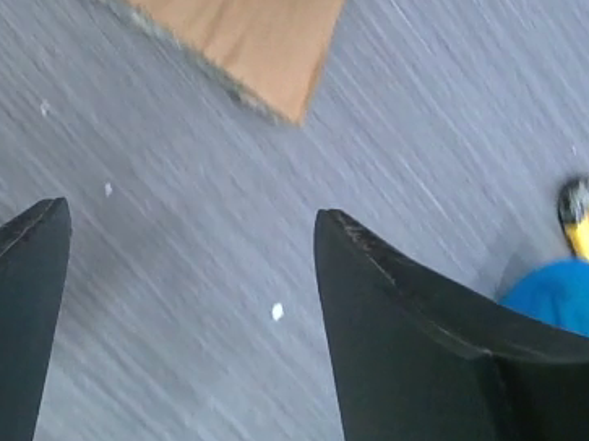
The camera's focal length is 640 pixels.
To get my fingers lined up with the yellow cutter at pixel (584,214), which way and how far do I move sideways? 0.196 metres to the right
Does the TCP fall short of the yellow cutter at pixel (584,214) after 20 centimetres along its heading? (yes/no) no
